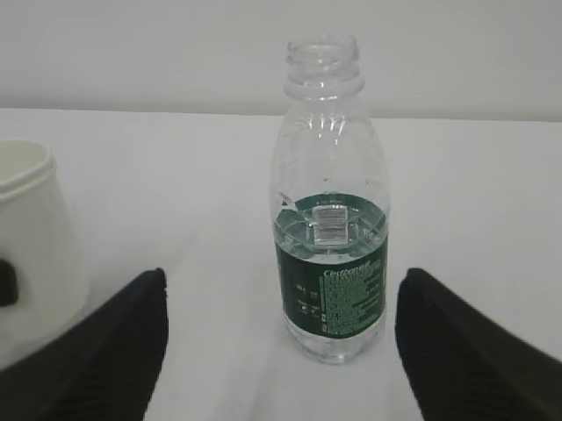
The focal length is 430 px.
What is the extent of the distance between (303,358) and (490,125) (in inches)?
12.96

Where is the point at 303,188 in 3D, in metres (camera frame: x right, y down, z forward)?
(0.009, -0.003, 0.194)

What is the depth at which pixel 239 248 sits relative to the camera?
1.095 ft

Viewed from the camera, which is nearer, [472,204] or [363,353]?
[363,353]

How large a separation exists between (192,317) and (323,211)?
13.9 centimetres

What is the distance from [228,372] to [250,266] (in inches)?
3.31

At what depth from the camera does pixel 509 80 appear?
43.7 cm

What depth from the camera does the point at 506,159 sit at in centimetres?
40.1

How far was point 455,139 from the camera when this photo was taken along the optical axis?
0.436 meters

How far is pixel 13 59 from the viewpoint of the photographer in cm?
54.7

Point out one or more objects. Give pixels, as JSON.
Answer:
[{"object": "cup", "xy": [31, 263]}]

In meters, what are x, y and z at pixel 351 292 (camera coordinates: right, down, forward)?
(0.034, 0.048, 0.213)

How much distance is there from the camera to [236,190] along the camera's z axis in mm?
396

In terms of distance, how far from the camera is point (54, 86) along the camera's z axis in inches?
22.22

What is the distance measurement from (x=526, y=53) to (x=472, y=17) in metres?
0.066

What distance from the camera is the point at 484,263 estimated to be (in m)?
0.301

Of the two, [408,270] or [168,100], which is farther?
[168,100]

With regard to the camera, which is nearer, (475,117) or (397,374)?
(397,374)
